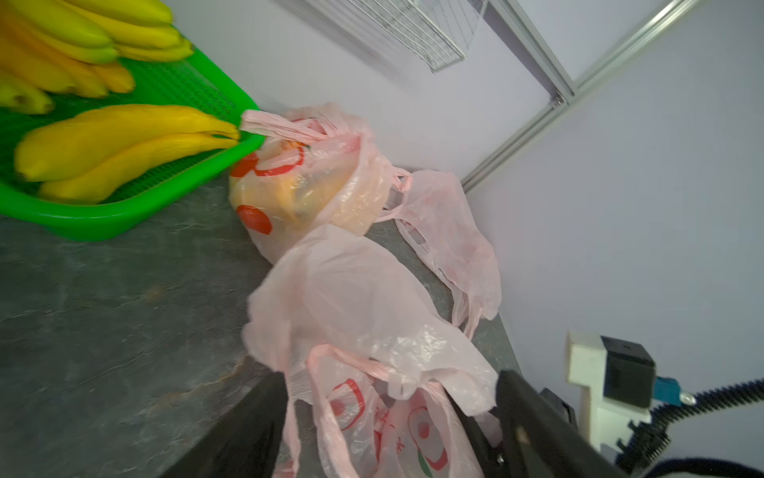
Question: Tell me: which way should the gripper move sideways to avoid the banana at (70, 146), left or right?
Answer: right

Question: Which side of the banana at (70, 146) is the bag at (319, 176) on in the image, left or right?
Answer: right

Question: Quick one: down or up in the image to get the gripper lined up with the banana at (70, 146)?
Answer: up

